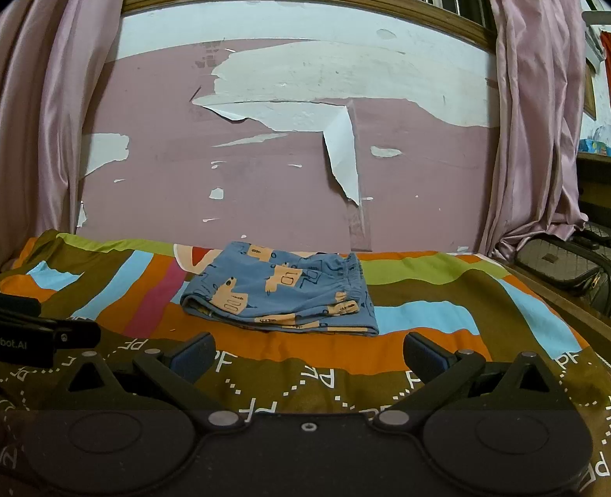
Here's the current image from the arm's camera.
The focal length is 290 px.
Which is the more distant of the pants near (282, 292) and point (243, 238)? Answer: Point (243, 238).
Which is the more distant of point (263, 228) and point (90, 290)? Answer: Point (263, 228).
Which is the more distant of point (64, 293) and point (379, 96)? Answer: Point (379, 96).
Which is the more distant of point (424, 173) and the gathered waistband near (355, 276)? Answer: Point (424, 173).
